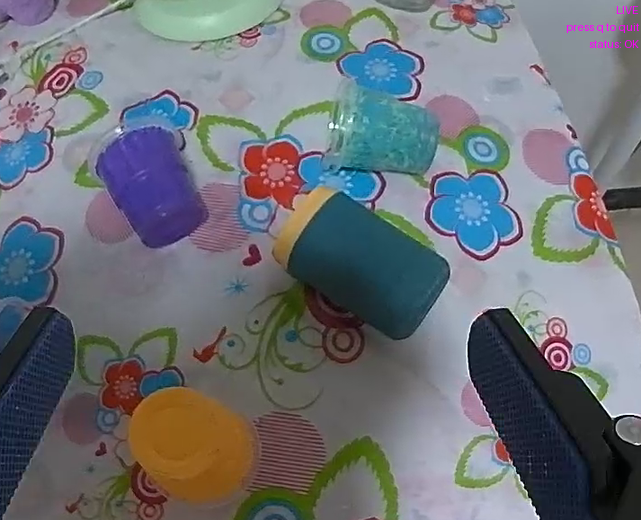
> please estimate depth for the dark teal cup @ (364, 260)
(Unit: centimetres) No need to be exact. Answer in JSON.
{"result_cm": 36}
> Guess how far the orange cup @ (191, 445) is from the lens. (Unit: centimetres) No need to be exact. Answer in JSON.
{"result_cm": 27}
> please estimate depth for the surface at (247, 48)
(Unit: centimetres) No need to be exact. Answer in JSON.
{"result_cm": 53}
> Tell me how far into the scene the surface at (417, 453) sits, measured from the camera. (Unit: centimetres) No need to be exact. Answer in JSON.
{"result_cm": 35}
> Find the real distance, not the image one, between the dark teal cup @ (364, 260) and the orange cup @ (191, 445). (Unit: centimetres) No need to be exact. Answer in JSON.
{"result_cm": 16}
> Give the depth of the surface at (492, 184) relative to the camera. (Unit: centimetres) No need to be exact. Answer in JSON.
{"result_cm": 45}
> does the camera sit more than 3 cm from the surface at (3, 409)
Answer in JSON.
{"result": true}
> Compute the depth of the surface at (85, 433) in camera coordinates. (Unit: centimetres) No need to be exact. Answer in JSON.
{"result_cm": 35}
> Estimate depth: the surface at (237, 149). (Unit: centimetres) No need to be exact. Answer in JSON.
{"result_cm": 46}
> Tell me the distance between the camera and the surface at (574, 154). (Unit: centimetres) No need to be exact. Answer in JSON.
{"result_cm": 47}
